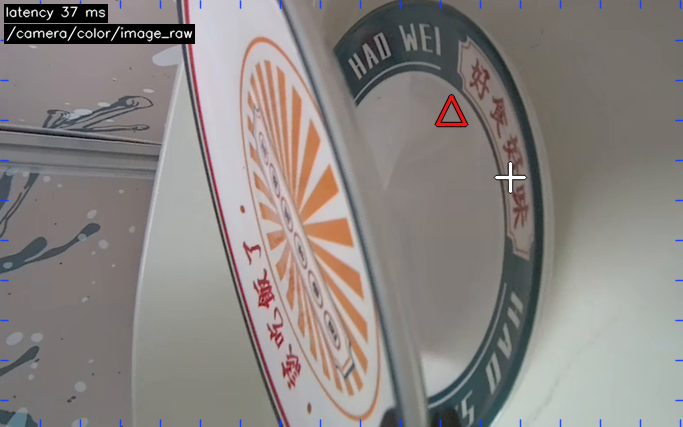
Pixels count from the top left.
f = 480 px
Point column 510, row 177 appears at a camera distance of 15.9 cm.
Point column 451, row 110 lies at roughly 18.2 cm from the camera.
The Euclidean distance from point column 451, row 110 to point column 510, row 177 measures 3.8 cm.
